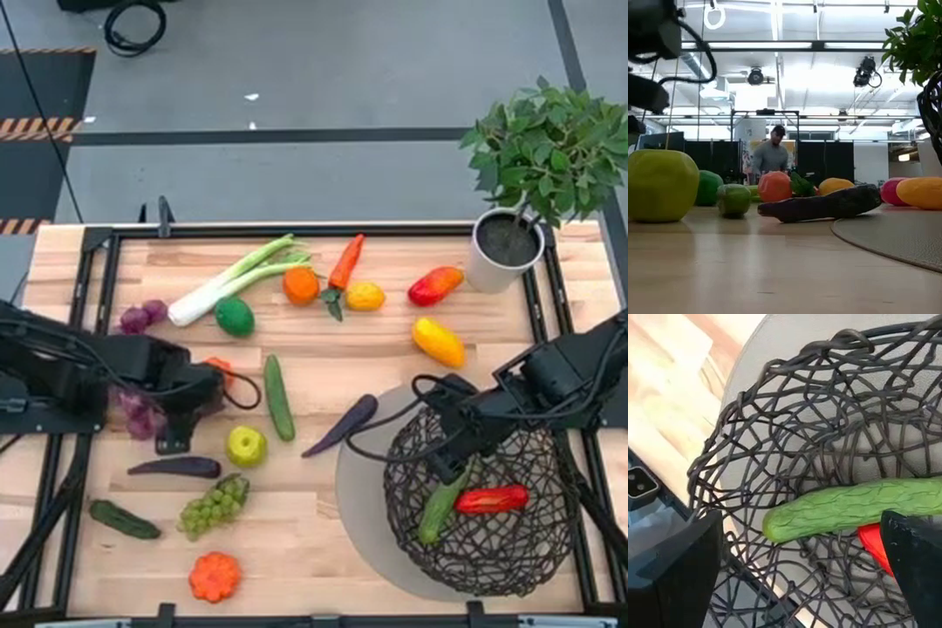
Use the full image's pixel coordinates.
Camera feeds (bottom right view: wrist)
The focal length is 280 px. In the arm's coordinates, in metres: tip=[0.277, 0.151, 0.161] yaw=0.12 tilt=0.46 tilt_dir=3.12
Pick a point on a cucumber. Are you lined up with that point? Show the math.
Cucumber: pixel (862, 509)
Where the gripper would land: (873, 445)
Error right in the picture ≈ 0.003 m
Error up in the picture ≈ -0.044 m
Picture right, in the arm's axes = (cos(yaw), sin(yaw)) = (cos(0.12), sin(0.12)) = (0.993, 0.120)
Picture up, in the arm's axes = (-sin(yaw), cos(yaw)) = (-0.120, 0.993)
Move = error right × picture right + error up × picture up = 0.003 × (0.993, 0.120) + (-0.044) × (-0.120, 0.993) = (0.008, -0.043) m
Target = tip + move = (0.277, 0.151) + (0.008, -0.043) = (0.285, 0.108) m
Length of the move = √(0.008² + (-0.043)²) = 0.044 m
Lined up (within 0.02 m)? 0.044 ≥ 0.02, so no
